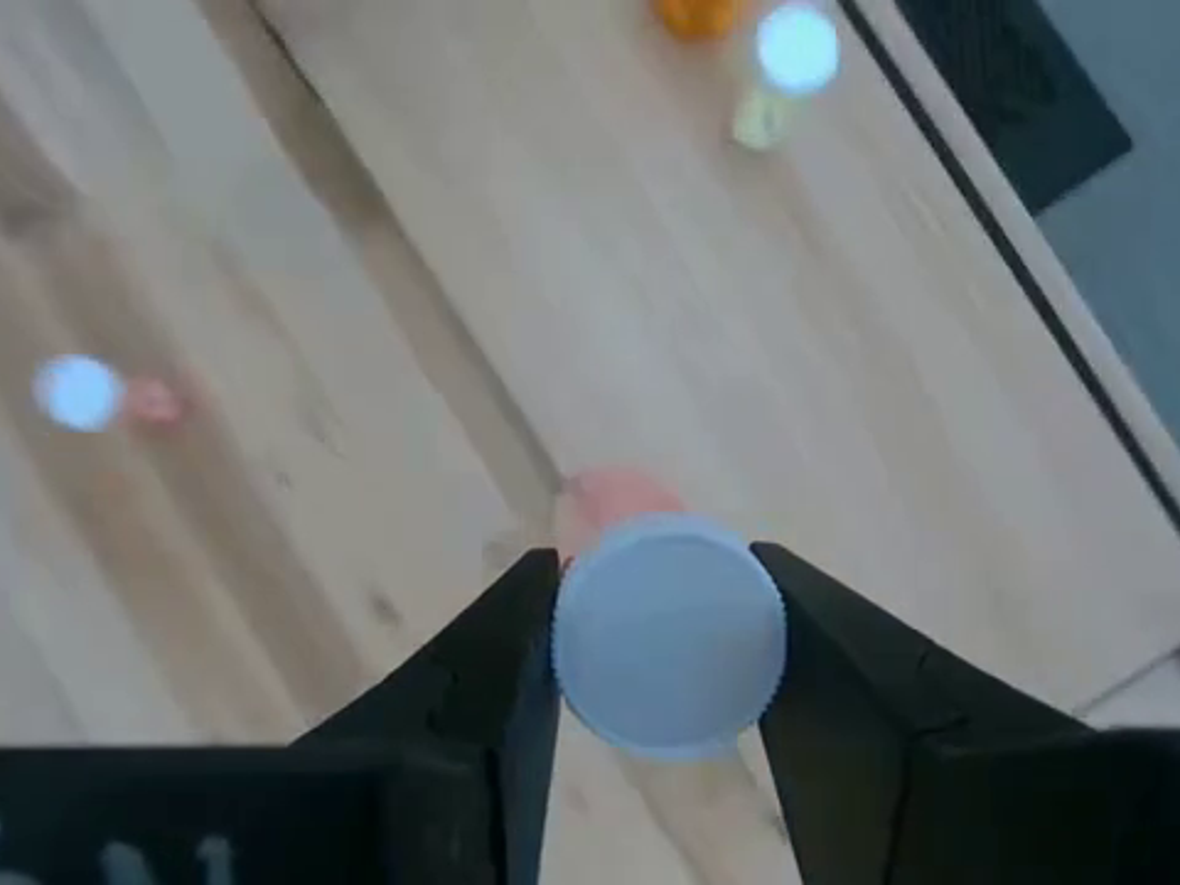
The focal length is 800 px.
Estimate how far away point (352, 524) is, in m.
0.363
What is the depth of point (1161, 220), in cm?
120.7
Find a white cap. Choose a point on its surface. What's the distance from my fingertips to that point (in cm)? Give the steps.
Where the fingertips would meet: pixel (649, 579), depth ≈ 10.9 cm
White cap: pixel (667, 642), depth ≈ 8.6 cm
Forward = object depth - fingertip depth = 8.6 - 10.9 = -2.3 cm
Right of the fingertips ≈ 0.0 cm
Down from the fingertips ≈ 0.3 cm
Distance = √(forward² + right² + down²) = √((-2.3)² + 0.0² + 0.3²) = 2.3 cm
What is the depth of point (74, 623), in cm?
36.2
